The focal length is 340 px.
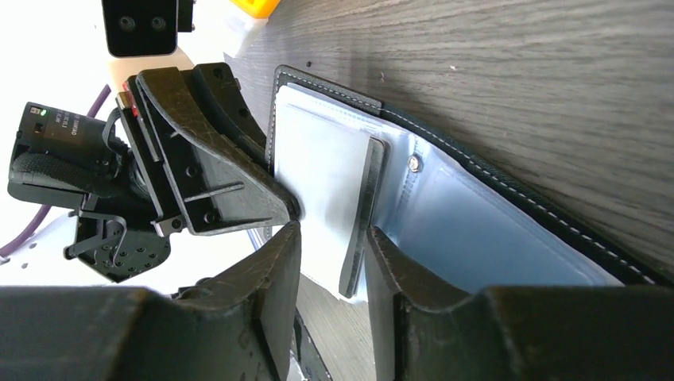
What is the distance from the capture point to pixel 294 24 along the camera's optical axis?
239mm

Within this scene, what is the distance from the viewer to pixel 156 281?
734 millimetres

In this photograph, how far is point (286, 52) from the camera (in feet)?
0.884

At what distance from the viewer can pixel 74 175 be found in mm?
239

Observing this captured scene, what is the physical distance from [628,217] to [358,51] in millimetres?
129

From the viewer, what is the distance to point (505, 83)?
0.095 m

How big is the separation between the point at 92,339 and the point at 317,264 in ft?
0.471

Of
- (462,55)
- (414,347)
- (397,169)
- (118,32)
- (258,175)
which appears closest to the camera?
(414,347)

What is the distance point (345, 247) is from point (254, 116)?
0.334 metres

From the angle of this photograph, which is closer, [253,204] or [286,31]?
[253,204]

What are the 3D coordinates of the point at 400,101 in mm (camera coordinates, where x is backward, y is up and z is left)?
(-142, 38, -26)

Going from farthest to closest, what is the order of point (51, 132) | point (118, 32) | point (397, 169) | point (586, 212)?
1. point (51, 132)
2. point (118, 32)
3. point (397, 169)
4. point (586, 212)

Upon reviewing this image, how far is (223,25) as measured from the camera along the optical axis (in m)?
0.272

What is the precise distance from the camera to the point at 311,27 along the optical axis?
21.3 cm

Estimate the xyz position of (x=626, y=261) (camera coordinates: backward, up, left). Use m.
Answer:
(-0.075, -0.016, -0.064)

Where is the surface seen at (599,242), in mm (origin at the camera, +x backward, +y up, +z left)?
(-80, -12, -61)

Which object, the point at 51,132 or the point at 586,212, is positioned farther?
the point at 51,132

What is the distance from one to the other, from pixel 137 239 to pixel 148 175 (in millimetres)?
111

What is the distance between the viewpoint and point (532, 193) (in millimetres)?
93

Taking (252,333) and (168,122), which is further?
(168,122)

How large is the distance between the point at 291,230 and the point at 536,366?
10.6 centimetres

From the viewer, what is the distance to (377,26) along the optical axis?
146mm

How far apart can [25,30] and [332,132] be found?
2.106ft
